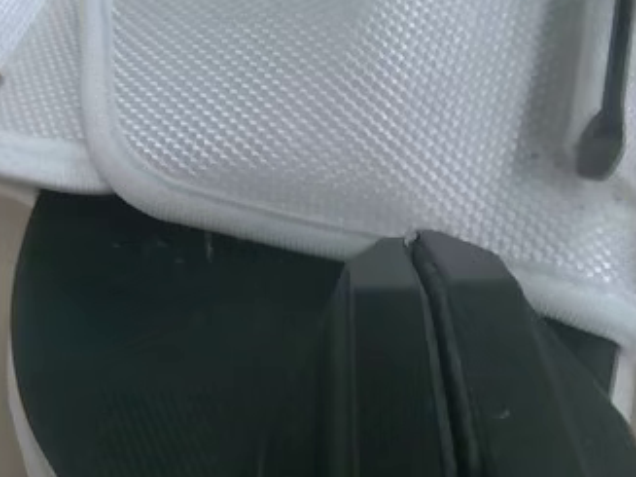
**Tell me the distance from the camera to the surface at column 555, row 193. No need to be exact.**
Its depth is about 100 mm.

**What's the distance to the surface at column 63, row 363 from the camera position? No need to be exact.**
About 108 mm.

**depth check: the surface at column 526, row 314 vs the surface at column 277, row 197, which is farther**
That's the surface at column 277, row 197.

**Find the distance between the surface at column 421, row 111 and the camera. No need to be exact.**
I'd say 104 mm.

